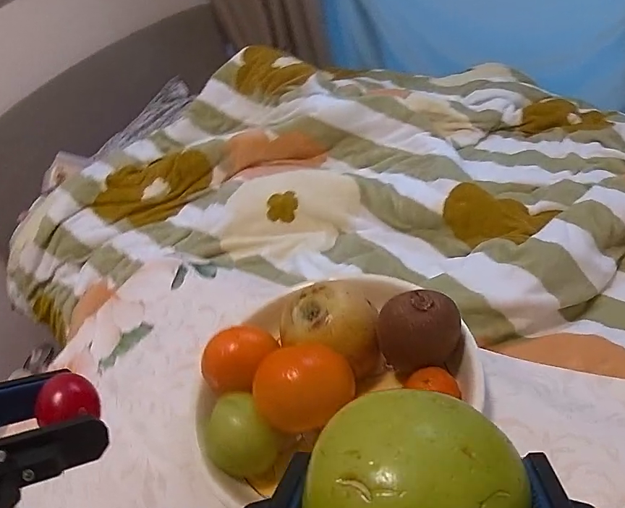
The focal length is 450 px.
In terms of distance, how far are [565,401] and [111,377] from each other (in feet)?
1.310

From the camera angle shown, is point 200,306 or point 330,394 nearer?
point 330,394

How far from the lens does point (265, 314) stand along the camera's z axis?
1.151ft

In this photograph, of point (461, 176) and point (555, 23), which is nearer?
point (461, 176)

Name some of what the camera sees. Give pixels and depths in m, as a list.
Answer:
- green apple (414, 502): 0.073 m

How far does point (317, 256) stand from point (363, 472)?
2.166 feet

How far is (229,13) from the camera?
4.996ft

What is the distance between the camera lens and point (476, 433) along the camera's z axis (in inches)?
3.28

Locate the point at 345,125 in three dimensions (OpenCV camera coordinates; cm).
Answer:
(6.0, -27.8, 93.5)

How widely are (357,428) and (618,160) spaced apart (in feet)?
2.889

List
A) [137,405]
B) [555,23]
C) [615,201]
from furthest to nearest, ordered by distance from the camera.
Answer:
[555,23]
[615,201]
[137,405]

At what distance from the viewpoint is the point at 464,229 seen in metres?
0.666

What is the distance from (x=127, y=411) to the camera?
356 millimetres

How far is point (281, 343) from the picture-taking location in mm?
298

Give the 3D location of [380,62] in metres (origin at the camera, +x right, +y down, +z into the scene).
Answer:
(0.212, -0.720, 1.539)

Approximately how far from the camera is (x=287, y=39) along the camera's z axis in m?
1.499

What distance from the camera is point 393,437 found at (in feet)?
0.279

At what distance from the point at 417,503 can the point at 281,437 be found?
19.9 centimetres
